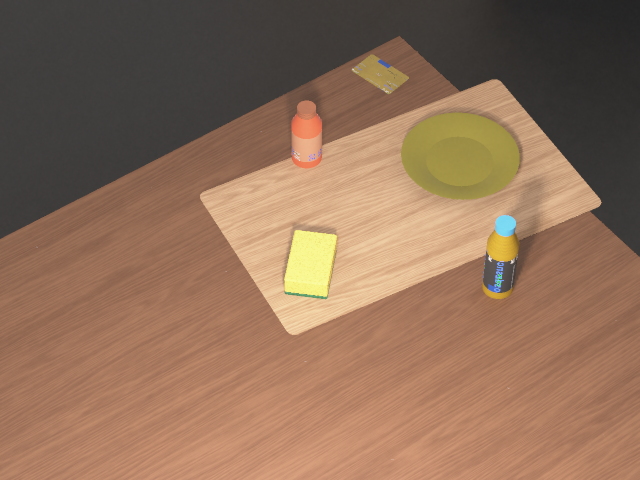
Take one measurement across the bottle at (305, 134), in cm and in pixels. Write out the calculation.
True size ≈ 4.8 cm
Edge pixels: (291, 134), (321, 134)
Size in the image = 321 - 291 = 30 px
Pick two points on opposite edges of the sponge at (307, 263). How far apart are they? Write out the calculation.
True size ≈ 6.9 cm
Edge pixels: (288, 260), (332, 268)
Size in the image = sqrt((332 - 288)^2 + (268 - 260)^2) = 45 px
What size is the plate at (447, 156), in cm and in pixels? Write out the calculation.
True size ≈ 19.1 cm
Edge pixels: (401, 156), (519, 156)
Size in the image = 519 - 401 = 118 px
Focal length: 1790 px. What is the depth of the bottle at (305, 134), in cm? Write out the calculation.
Depth = focal length * true size / size in the image = 1790 * 4.8 / 30 = 286.4 cm
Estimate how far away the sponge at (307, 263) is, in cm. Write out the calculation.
Depth = focal length * true size / size in the image = 1790 * 6.9 / 45 = 274.5 cm
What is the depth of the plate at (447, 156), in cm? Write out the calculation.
Depth = focal length * true size / size in the image = 1790 * 19.1 / 118 = 289.7 cm
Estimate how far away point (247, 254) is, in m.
2.78
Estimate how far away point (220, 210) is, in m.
2.84
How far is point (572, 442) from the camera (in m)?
2.56
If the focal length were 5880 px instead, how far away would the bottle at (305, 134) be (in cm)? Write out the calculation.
Depth = focal length * true size / size in the image = 5880 * 4.8 / 30 = 940.8 cm
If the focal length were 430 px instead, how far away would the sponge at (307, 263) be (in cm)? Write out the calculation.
Depth = focal length * true size / size in the image = 430 * 6.9 / 45 = 65.9 cm
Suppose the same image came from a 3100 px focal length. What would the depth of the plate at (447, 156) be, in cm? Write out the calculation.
Depth = focal length * true size / size in the image = 3100 * 19.1 / 118 = 501.8 cm
